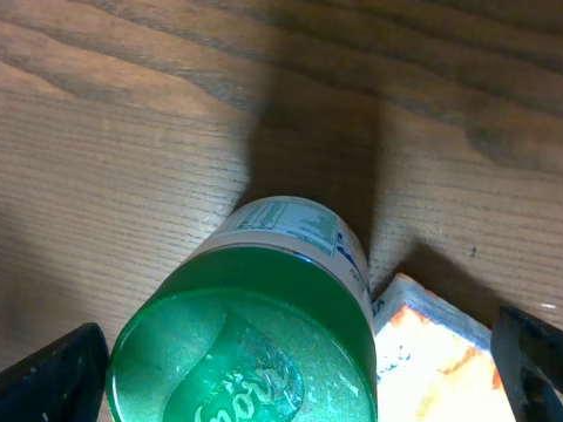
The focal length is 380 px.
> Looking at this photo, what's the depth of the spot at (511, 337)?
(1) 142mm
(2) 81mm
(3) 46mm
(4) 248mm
2
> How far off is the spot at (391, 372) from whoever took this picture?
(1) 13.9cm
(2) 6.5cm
1
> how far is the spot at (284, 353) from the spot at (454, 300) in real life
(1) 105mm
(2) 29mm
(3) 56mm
1
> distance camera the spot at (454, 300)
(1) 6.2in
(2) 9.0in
1
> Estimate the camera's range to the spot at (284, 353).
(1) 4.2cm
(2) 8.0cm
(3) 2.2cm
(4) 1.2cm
2
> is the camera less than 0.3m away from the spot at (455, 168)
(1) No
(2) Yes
2
